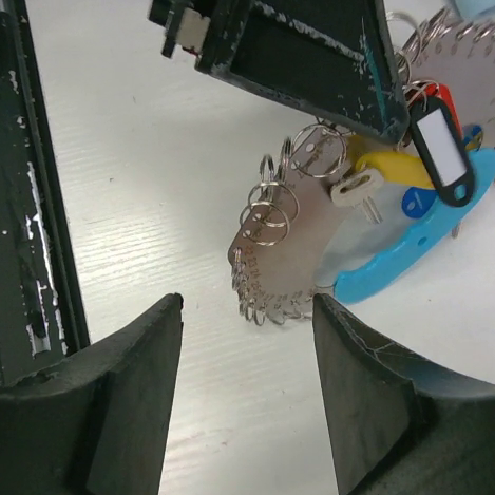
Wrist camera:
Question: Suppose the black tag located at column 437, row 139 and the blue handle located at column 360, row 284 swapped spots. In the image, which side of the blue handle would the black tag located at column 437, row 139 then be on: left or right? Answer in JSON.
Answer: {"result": "left"}

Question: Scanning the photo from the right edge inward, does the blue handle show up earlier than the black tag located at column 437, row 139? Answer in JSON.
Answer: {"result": "no"}

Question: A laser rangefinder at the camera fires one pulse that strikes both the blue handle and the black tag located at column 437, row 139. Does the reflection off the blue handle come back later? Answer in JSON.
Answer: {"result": "yes"}

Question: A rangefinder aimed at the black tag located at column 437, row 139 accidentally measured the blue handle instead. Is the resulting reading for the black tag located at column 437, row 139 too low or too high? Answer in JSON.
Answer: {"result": "too high"}

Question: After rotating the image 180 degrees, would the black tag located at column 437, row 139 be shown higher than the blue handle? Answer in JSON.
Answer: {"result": "no"}

